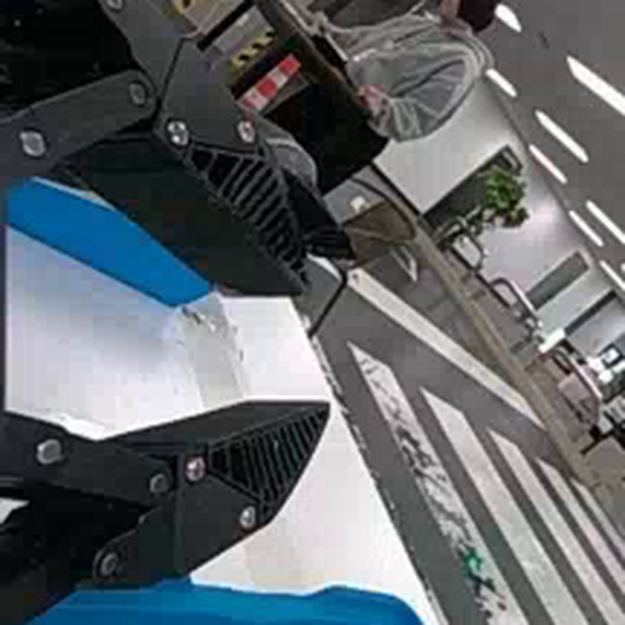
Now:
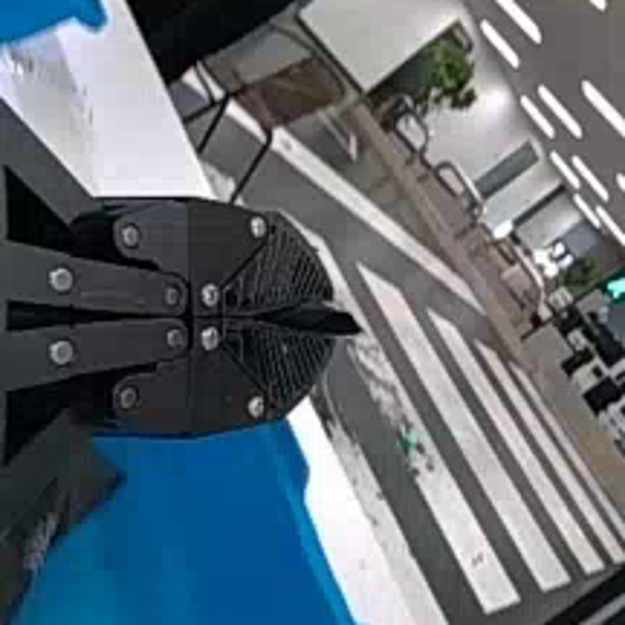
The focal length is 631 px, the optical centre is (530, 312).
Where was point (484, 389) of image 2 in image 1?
[549, 512]
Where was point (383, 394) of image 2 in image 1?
[452, 528]
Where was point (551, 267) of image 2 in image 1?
[605, 373]
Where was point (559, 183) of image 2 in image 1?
[610, 290]
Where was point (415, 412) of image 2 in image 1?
[483, 544]
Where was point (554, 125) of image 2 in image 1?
[603, 237]
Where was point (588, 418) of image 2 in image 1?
out of view
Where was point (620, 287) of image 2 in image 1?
out of view
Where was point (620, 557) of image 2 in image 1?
out of view
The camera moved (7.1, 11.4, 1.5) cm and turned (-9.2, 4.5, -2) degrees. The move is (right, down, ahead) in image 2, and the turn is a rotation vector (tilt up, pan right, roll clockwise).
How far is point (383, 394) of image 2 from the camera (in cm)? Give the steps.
Same point in image 1: (452, 528)
Lens distortion: small
Without the rotation = (452, 528) rotated by (9.2, -4.5, 2) degrees = (400, 418)
Shift in y = 418 - 394 = 24 px
Pixels from centre = 418 - 312 = 106 px
Depth = (focal length * move down - pixels from centre * move ahead) / shift = (631 * 11.4 - 106 * 1.5) / 24 = (7193.4 - 159) / 24 = 7034.4 / 24 = 293.1 cm
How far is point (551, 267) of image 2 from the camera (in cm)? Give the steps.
Same point in image 1: (605, 373)
Lens distortion: small
Without the rotation = (605, 373) rotated by (9.2, -4.5, 2) degrees = (554, 273)
Shift in y = 273 - 267 = 6 px, too small to triangulate
Depth ≈ 679.9 cm
